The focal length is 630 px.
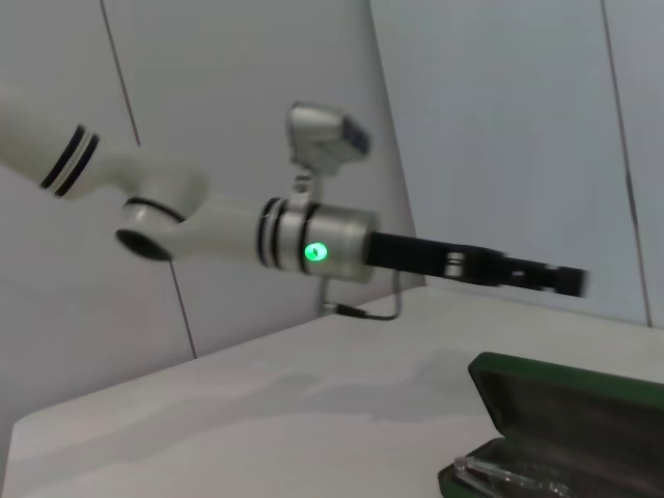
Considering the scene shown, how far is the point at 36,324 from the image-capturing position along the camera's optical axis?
0.742 metres

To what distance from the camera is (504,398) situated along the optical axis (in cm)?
41.0

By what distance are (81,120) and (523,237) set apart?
52.8cm

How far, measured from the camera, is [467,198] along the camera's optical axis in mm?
789

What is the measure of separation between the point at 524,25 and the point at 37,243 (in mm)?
584

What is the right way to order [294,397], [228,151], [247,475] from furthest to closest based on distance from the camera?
[228,151], [294,397], [247,475]

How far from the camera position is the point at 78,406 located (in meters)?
0.741

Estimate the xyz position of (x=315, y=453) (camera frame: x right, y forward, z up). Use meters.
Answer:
(-0.019, 0.517, -0.167)

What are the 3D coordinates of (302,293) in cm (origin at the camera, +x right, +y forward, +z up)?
(-5.2, 89.2, -6.0)

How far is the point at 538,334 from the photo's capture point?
0.694 m

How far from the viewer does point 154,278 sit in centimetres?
79.4

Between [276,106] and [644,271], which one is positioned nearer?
[644,271]

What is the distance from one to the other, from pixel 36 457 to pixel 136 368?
194 millimetres

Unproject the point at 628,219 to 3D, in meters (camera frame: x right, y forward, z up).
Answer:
(0.275, 0.603, 0.030)

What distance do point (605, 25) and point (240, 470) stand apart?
49.8 centimetres

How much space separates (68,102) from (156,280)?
23.3cm

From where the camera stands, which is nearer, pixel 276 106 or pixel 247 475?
pixel 247 475

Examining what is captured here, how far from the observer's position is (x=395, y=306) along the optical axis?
0.905 meters

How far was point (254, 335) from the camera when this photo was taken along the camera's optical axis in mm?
867

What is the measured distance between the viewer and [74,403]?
0.752 meters

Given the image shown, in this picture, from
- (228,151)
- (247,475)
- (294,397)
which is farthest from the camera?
(228,151)

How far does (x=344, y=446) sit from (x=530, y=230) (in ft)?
1.122

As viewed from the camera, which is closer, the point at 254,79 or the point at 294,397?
the point at 294,397
